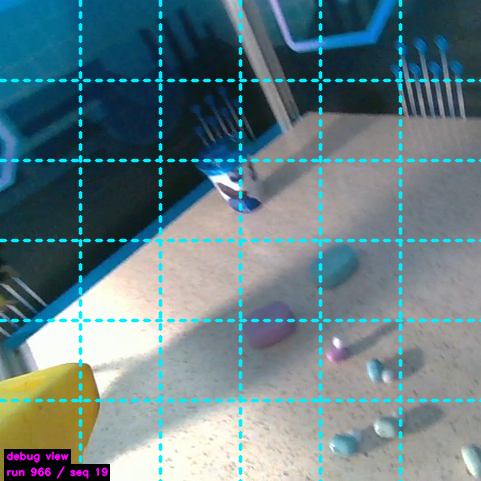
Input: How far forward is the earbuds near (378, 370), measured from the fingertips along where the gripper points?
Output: Around 21.4 centimeters
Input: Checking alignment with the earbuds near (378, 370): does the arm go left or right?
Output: Right
